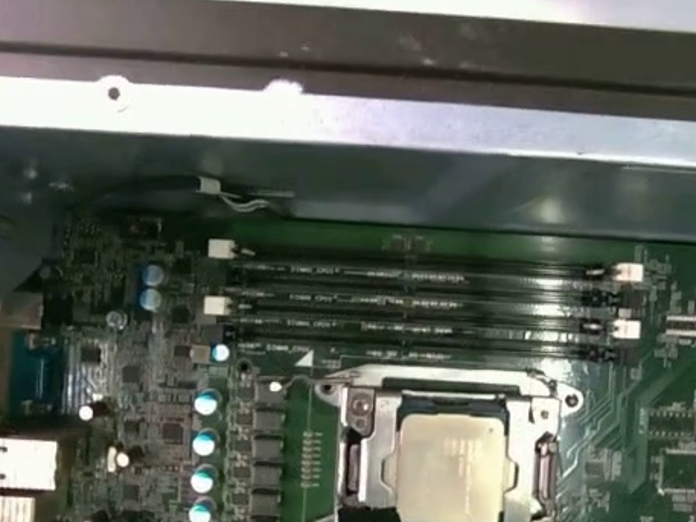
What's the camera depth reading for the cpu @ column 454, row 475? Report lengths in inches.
8.7 in

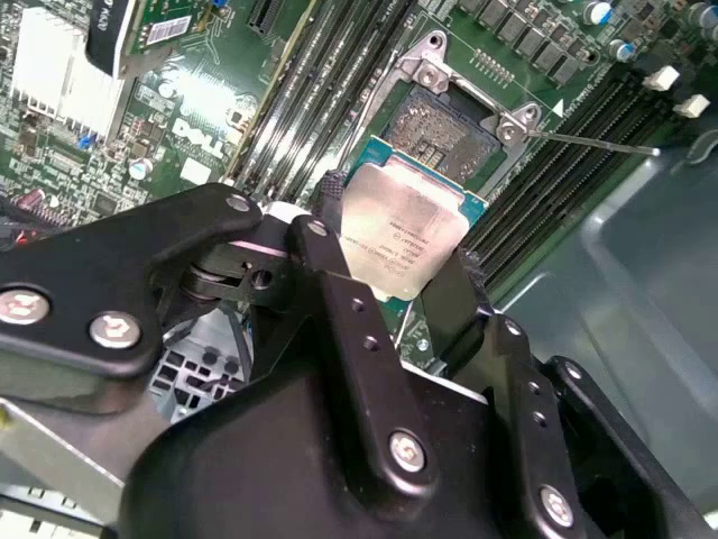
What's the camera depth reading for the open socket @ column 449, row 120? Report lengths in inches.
8.2 in

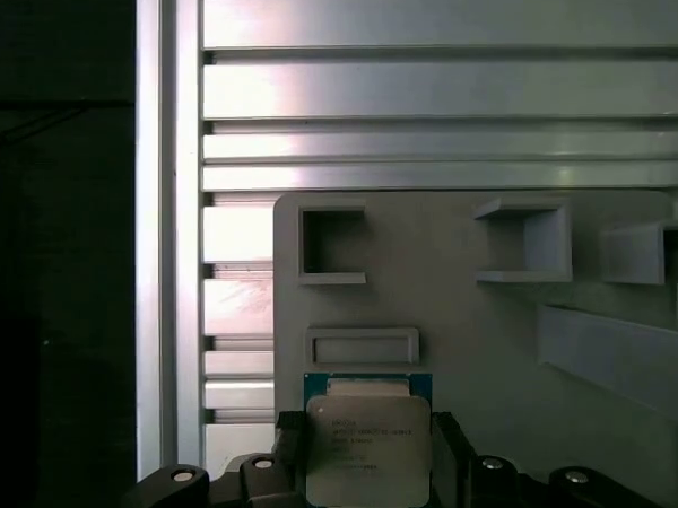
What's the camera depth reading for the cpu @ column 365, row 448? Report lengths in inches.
6.0 in

